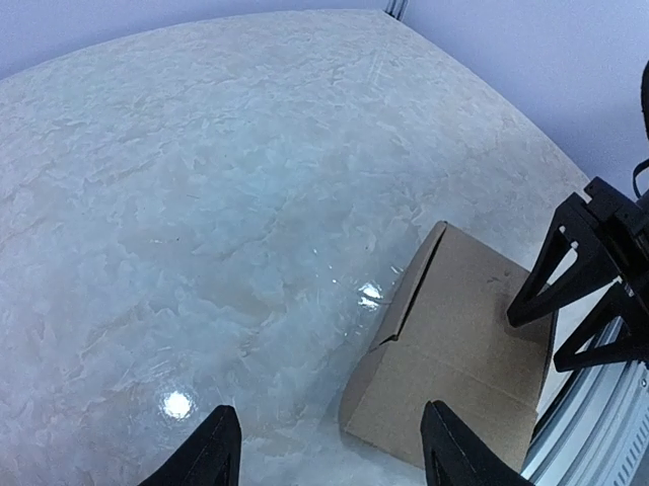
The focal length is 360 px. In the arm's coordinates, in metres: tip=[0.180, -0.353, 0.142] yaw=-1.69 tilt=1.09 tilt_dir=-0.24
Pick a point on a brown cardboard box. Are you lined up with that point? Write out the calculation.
Brown cardboard box: at (444, 344)
Where the gripper would land if lowered straight down: (282, 444)
Offset right in the image ≈ 0.086 m
Offset up in the image ≈ 0.051 m
Image right, in the arm's axes = (cos(yaw), sin(yaw)) = (cos(-1.69), sin(-1.69)) = (-0.119, -0.993)
Image up, in the arm's axes = (-sin(yaw), cos(yaw)) = (0.993, -0.119)
Move = offset right × image right + offset up × image up = 0.086 × (-0.119, -0.993) + 0.051 × (0.993, -0.119) = (0.040, -0.091) m
Target = tip + move = (0.180, -0.353) + (0.040, -0.091) = (0.220, -0.444) m
Distance to move = √(0.040² + (-0.091)²) = 0.099 m
Lined up (within 0.02 m)? 0.099 ≥ 0.02, so no
